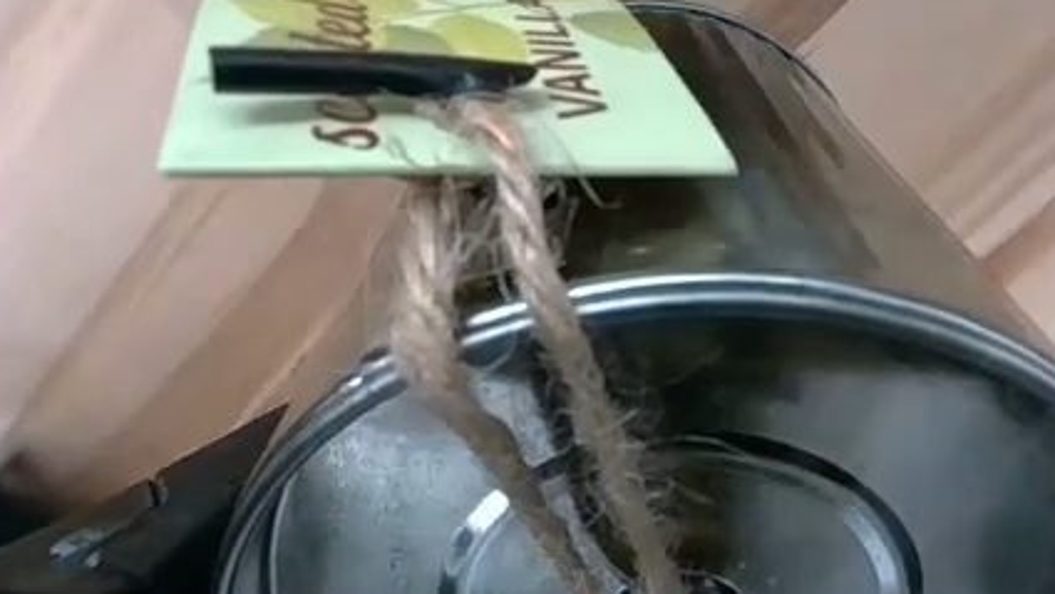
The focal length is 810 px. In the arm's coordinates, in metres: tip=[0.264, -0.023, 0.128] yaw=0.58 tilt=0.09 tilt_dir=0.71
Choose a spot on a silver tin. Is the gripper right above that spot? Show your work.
Silver tin: at (768, 451)
Where the gripper would land: (646, 426)
Gap right in the picture ≈ 0.006 m
Gap up in the picture ≈ 0.014 m (measured in the arm's xy plane; from this camera angle, the point appears below the landing spot)
Picture right, in the arm's axes = (cos(yaw), sin(yaw)) = (cos(0.58), sin(0.58)) = (0.836, 0.548)
Picture up, in the arm's axes = (-sin(yaw), cos(yaw)) = (-0.548, 0.836)
Move = gap right × picture right + gap up × picture up = 0.006 × (0.836, 0.548) + 0.014 × (-0.548, 0.836) = (-0.003, 0.015) m
Goal = tip + move = (0.264, -0.023) + (-0.003, 0.015) = (0.261, -0.008) m
Length of the move = √((-0.003)² + 0.015²) = 0.015 m
Lined up (within 0.02 m)? 0.015 < 0.02, so yes
